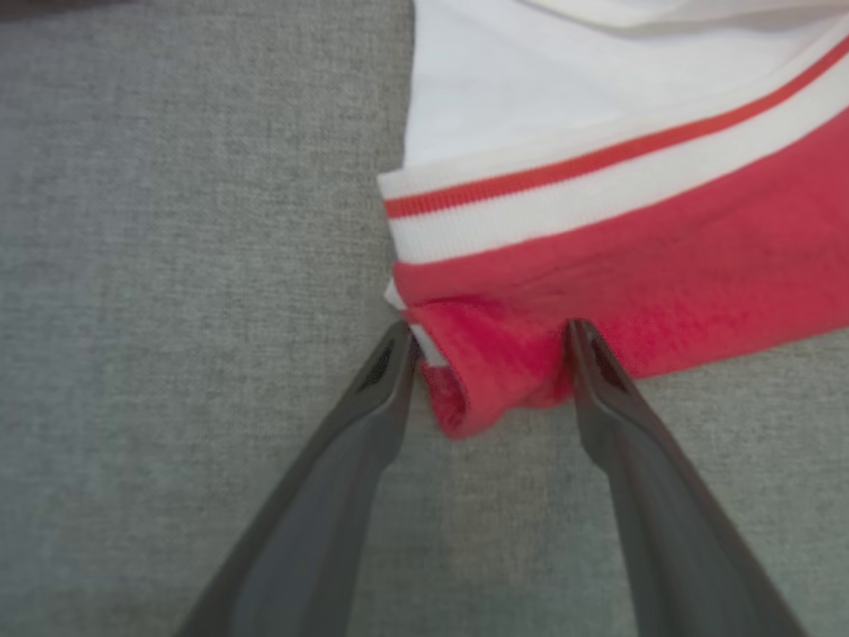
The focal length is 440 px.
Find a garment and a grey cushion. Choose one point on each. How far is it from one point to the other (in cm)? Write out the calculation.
Garment: at (728, 221), depth ~ 10.1 cm
Grey cushion: at (153, 140), depth ~ 9.4 cm
Difference across the image ~ 13.0 cm
Depth difference = 10.1 - 9.4 = 0.7 cm
Total distance = sqrt(difference across the image**2 + depth difference**2) = sqrt(13.0**2 + 0.7**2) = 13.0 cm
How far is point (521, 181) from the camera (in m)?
0.094
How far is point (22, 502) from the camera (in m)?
0.082
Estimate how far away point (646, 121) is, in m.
0.101
